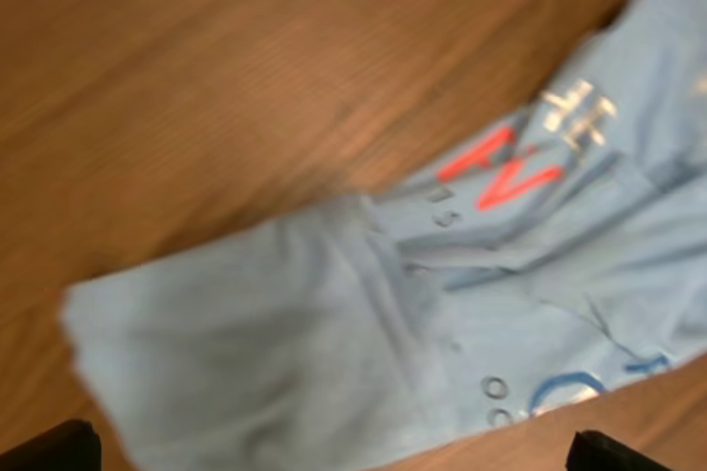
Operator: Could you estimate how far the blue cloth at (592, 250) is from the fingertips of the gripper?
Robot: 26.2cm.
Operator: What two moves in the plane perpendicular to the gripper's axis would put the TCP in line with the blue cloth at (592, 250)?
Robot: 15.7cm to the right / 4.7cm down.
